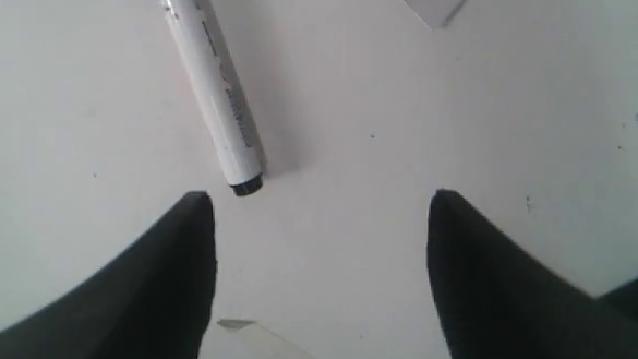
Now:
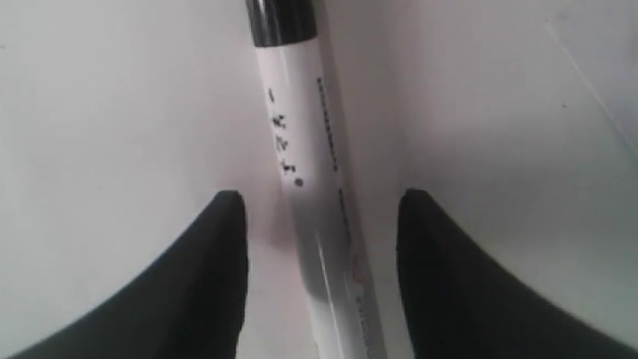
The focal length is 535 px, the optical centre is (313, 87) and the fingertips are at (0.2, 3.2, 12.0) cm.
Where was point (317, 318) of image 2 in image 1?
[203, 103]
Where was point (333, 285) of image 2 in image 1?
[208, 80]
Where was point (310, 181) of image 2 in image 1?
[182, 14]
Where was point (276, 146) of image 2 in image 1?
out of view
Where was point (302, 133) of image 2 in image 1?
out of view
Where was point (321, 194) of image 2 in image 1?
[191, 22]
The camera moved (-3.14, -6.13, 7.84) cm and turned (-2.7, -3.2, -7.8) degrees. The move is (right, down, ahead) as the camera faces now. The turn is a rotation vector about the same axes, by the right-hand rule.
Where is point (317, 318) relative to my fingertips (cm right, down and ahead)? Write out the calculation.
In image 1: (203, 103)
Lens distortion: small
Without the rotation = (203, 103) rotated by (2.7, 3.2, 7.8) degrees = (234, 65)
Disparity in y = 65 - 318 = -253 px
Pixels from centre = 65 - 87 = -22 px
Depth = (focal length * move down - pixels from centre * move ahead) / disparity = (535 * (-6.13) - (-22) * 7.84) / (-253) = (-3279.55 - (-172.48)) / (-253) = -3107.07 / (-253) = 12.3 cm
Right of the camera = (x - centre x) * depth / focal length = (317 - 313) * 12.3 / 535 = 0.1 cm
Down from the camera = (y - centre y) * depth / focal length = (318 - 87) * 12.3 / 535 = 5.3 cm
From the fingertips = (right, down, depth) - fingertips = (0.1, 5.3, 12.3) - (0.2, 3.2, 12.0) = (-0.1, 2.1, 0.3) cm
Is that point where the fingertips would close? no
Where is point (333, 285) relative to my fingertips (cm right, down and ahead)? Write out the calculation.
In image 1: (208, 80)
Lens distortion: small
Without the rotation = (208, 80) rotated by (2.7, 3.2, 7.8) degrees = (242, 43)
Disparity in y = 43 - 285 = -242 px
Pixels from centre = 43 - 87 = -44 px
Depth = (focal length * move down - pixels from centre * move ahead) / disparity = (535 * (-6.13) - (-44) * 7.84) / (-242) = (-3279.55 - (-344.96)) / (-242) = -2934.59 / (-242) = 12.1 cm
Right of the camera = (x - centre x) * depth / focal length = (333 - 313) * 12.1 / 535 = 0.5 cm
Down from the camera = (y - centre y) * depth / focal length = (285 - 87) * 12.1 / 535 = 4.5 cm
From the fingertips = (right, down, depth) - fingertips = (0.5, 4.5, 12.1) - (0.2, 3.2, 12.0) = (0.3, 1.3, 0.1) cm
Is that point where the fingertips would close? maybe
